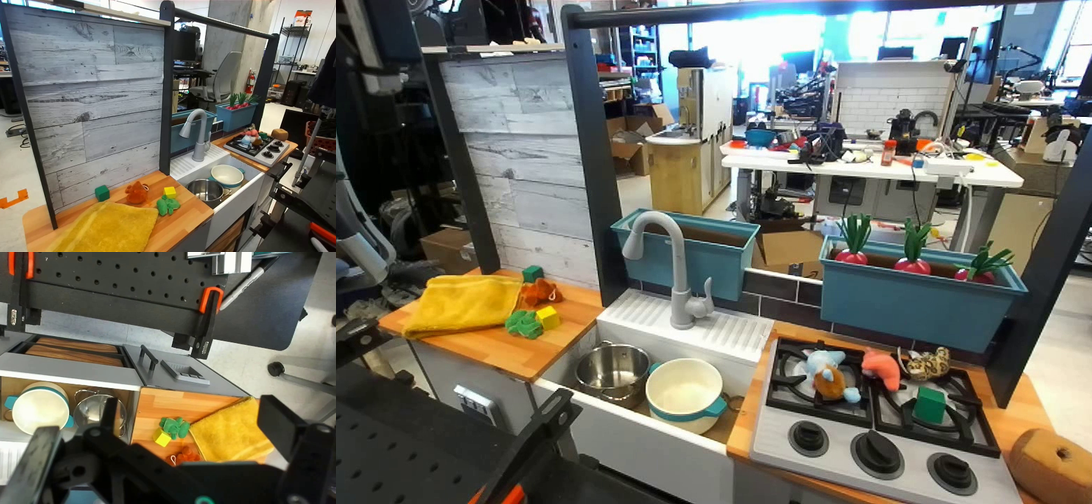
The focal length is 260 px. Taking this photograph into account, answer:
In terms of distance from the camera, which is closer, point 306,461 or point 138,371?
point 306,461

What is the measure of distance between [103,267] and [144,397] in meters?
0.32

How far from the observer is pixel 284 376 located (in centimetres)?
126.8

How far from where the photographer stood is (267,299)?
41.4cm

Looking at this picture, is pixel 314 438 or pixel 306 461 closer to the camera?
pixel 306 461

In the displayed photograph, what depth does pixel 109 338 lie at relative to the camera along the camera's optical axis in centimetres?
110.9

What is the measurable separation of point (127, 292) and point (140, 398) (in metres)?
0.29

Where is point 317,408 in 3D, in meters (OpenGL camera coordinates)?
(0.796, -0.165, -1.450)

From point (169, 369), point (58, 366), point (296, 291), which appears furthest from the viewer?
point (169, 369)

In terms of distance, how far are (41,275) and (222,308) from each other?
0.26 m

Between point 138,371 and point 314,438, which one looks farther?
point 138,371

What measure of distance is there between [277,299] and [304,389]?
1.13 metres

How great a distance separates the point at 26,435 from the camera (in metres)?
0.58

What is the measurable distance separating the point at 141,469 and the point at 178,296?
1.081 feet

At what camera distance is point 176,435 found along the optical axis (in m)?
0.64

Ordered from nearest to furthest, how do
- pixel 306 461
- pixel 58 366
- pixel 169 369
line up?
pixel 306 461, pixel 58 366, pixel 169 369

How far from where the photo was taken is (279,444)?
0.468 feet

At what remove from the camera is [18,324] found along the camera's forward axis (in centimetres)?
33.0

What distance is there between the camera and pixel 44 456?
0.09 metres

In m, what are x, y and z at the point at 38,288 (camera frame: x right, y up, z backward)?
(-0.175, 0.122, -0.334)

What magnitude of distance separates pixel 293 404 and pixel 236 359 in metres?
0.42

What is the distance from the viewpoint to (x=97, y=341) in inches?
43.23

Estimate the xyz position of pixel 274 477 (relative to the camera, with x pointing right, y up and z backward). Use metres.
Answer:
(0.037, -0.035, -0.092)
